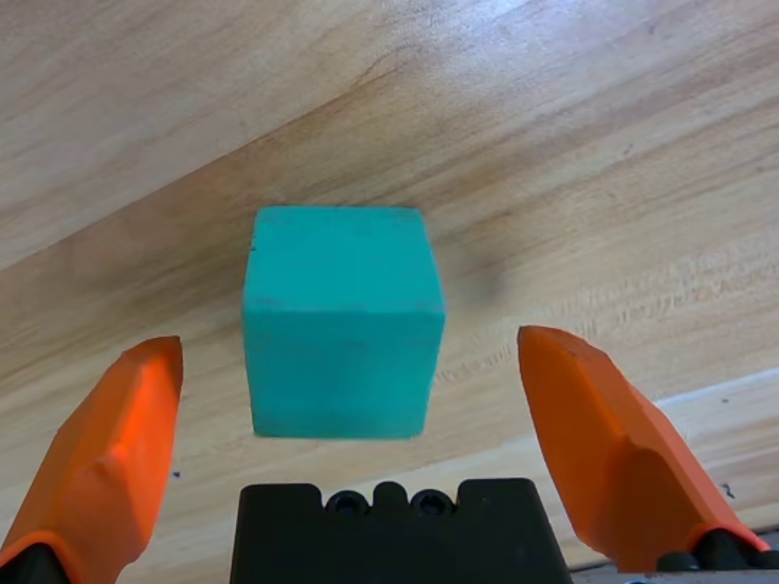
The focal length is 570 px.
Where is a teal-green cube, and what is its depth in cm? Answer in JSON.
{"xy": [344, 305], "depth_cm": 11.2}
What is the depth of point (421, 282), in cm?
11.7
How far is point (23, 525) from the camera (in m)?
0.082
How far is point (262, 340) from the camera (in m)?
0.114
